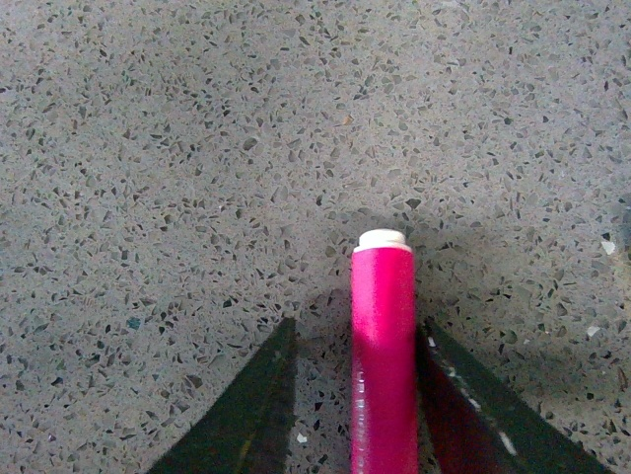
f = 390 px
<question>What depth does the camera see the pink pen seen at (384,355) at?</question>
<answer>around 9.0 centimeters</answer>
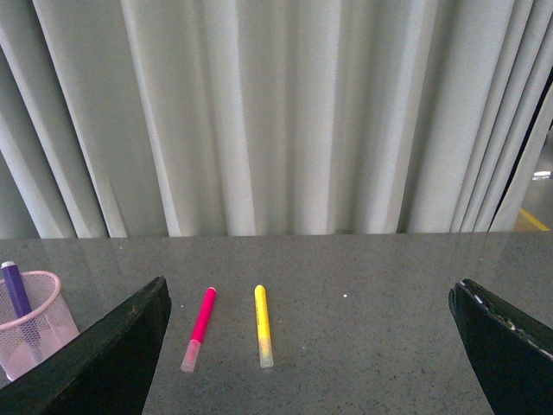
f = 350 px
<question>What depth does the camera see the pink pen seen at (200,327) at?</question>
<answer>around 44.9 centimeters</answer>
